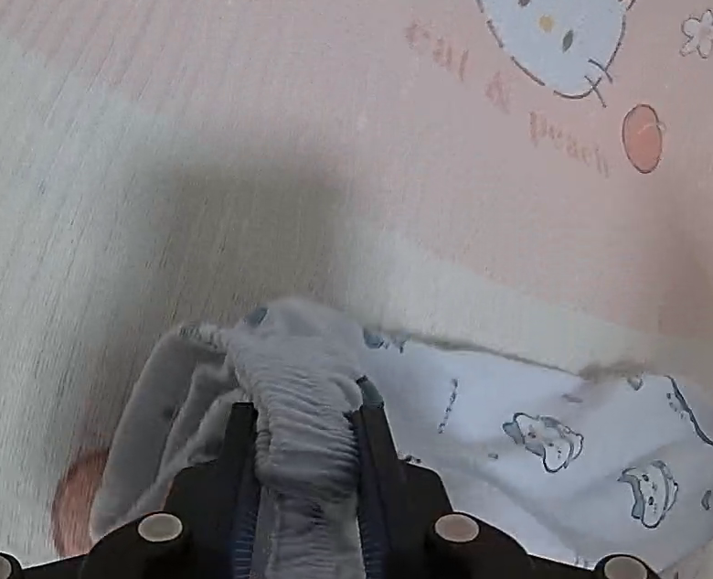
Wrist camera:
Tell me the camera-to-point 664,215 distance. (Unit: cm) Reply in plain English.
It's roughly 48.2 centimetres from the lens.
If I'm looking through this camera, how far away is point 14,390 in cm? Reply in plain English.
It's 14.8 centimetres away.
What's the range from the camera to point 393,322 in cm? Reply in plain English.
Somewhere near 25.0 centimetres.
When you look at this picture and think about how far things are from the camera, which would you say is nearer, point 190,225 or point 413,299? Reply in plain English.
Point 190,225 sits closer.
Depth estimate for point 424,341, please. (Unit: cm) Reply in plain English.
25.6 centimetres, roughly.
